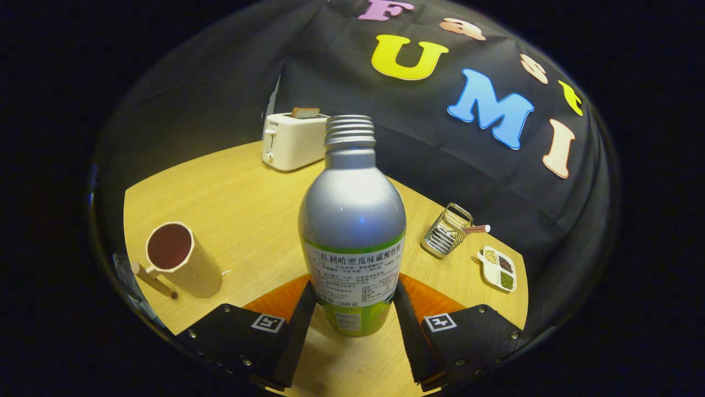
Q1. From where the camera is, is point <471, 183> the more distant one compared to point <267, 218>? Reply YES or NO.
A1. YES

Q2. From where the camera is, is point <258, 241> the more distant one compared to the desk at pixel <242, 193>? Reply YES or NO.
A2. NO

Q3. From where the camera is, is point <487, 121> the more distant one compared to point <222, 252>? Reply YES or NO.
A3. YES

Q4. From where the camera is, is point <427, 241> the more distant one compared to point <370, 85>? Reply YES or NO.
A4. NO

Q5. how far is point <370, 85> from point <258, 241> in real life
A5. The distance of point <258, 241> from point <370, 85> is about 30.1 inches.

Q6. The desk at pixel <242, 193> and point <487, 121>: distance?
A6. Straight-line distance, the desk at pixel <242, 193> to point <487, 121>: 32.9 inches.

